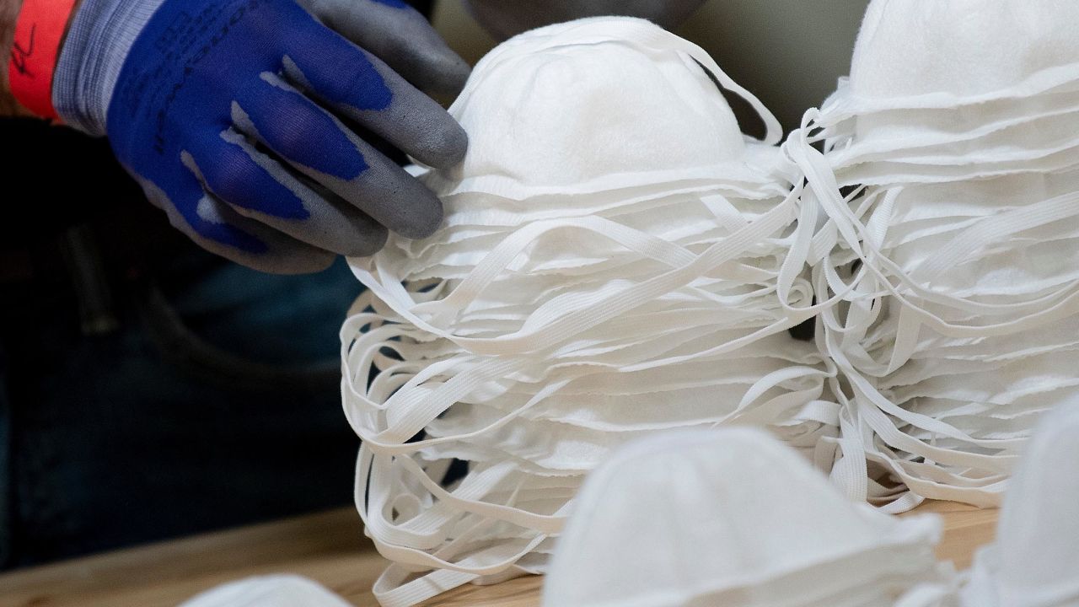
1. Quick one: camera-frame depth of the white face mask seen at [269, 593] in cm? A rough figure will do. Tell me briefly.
Its depth is about 48 centimeters.
